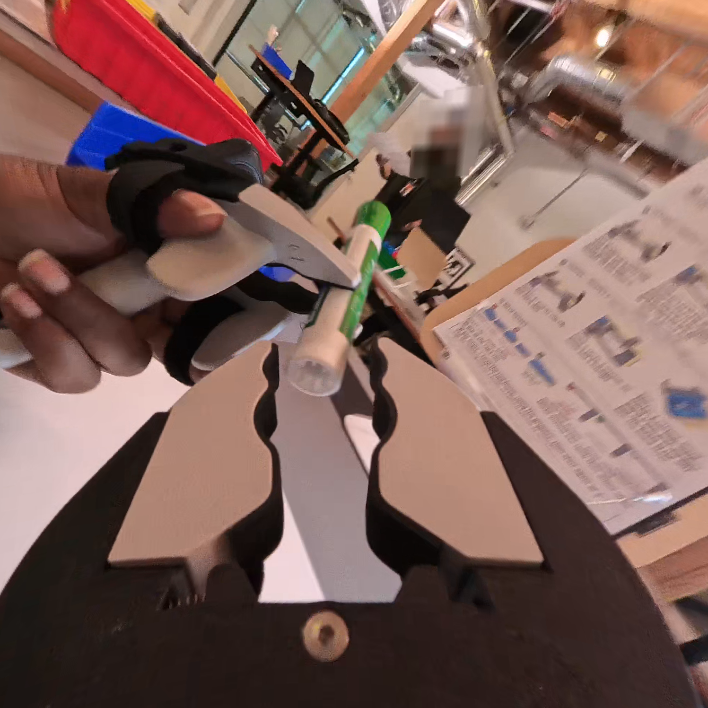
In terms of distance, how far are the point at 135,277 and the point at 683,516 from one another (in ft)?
1.554

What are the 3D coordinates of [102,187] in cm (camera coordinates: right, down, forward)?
(-9.8, -6.4, 14.2)

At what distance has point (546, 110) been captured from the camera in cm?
442.9

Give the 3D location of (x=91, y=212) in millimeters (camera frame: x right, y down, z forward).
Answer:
(-104, -55, 144)

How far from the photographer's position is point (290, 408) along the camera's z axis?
435 mm

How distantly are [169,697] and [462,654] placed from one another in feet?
0.116

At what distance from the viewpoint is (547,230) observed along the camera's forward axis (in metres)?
4.751

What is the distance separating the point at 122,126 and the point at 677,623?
90.60 inches

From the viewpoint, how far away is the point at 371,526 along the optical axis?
0.249 feet

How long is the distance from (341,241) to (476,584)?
2409 mm

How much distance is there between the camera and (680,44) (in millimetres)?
3359

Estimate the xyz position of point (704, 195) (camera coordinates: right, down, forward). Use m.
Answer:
(0.398, -0.181, 0.481)

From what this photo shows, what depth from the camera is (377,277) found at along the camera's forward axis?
214.8 cm

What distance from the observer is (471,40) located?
3892 mm

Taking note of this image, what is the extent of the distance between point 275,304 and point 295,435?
0.261m

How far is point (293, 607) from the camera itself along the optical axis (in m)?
0.050

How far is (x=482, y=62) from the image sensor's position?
3.974 metres
